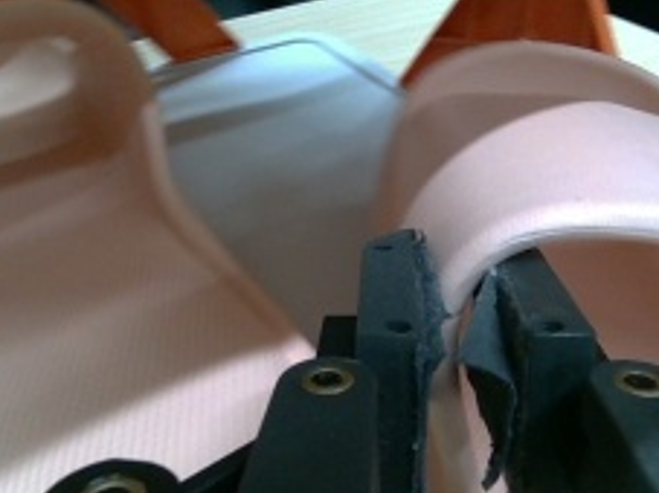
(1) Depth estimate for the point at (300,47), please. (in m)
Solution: ~0.340 meters
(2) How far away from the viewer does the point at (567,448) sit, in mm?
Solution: ~75 millimeters
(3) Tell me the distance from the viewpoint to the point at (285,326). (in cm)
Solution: ~14.8 centimeters
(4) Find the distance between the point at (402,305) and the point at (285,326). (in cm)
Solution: ~6.8 centimeters
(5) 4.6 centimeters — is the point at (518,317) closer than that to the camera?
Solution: No
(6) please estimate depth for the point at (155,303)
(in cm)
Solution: ~15.3 centimeters
